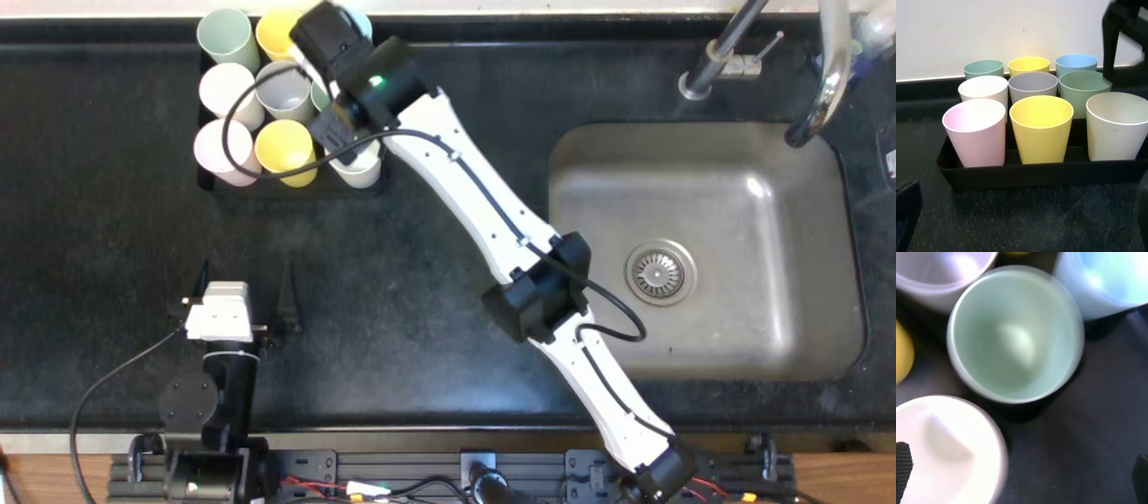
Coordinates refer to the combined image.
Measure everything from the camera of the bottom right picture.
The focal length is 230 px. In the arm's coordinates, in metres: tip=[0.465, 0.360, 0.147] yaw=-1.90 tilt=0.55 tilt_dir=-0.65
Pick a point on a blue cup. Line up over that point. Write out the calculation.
Blue cup: at (1114, 280)
Where the gripper would land: (997, 419)
Error right in the picture ≈ 0.070 m
Error up in the picture ≈ 0.107 m
Picture right, in the arm's axes = (cos(yaw), sin(yaw)) = (cos(-1.90), sin(-1.90)) = (-0.323, -0.946)
Picture up, in the arm's axes = (-sin(yaw), cos(yaw)) = (0.946, -0.323)
Move = error right × picture right + error up × picture up = 0.070 × (-0.323, -0.946) + 0.107 × (0.946, -0.323) = (0.079, -0.101) m
Goal = tip + move = (0.465, 0.360) + (0.079, -0.101) = (0.544, 0.259) m
Distance to move = √(0.079² + (-0.101)²) = 0.128 m
Lined up before the move (within 0.02 m)? 0.128 ≥ 0.02, so no
